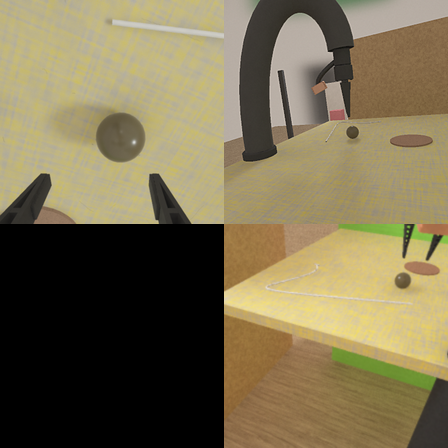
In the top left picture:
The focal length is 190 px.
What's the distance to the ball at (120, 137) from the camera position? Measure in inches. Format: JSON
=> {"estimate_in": 5.3}
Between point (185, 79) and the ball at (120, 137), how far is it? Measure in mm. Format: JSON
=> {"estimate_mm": 75}
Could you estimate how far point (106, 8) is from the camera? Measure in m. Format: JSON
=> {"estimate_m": 0.137}
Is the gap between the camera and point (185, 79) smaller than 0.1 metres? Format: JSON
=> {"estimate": false}
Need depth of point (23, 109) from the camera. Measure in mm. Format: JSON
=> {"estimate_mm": 163}
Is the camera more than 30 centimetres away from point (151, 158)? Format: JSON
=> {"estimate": false}
